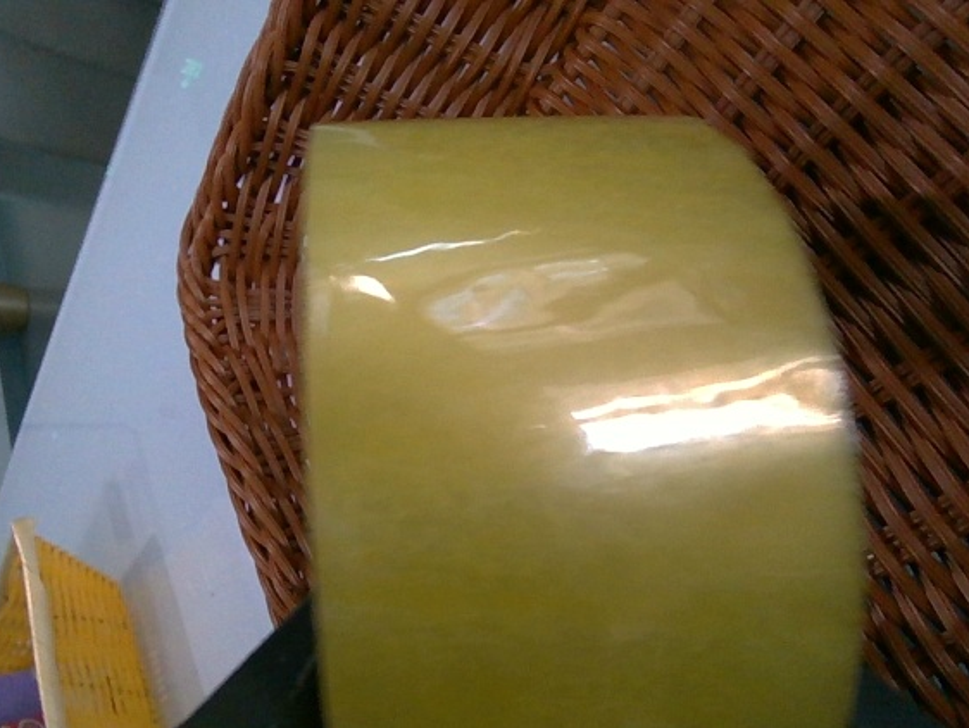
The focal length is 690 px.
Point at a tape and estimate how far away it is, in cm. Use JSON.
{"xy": [588, 521], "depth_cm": 6.3}
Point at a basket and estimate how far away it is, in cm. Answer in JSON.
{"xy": [880, 111], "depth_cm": 12.6}
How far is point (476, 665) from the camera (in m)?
0.064
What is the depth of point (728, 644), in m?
0.065
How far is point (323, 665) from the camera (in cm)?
6.6
